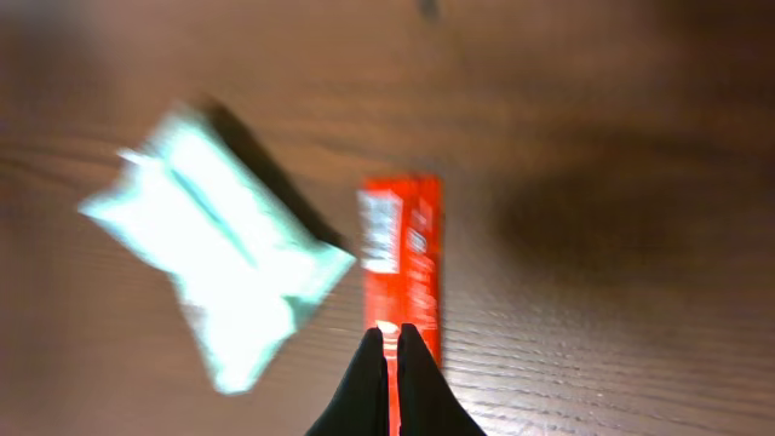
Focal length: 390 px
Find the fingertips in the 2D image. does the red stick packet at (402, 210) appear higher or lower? higher
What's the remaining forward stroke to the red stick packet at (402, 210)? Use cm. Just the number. 8.9
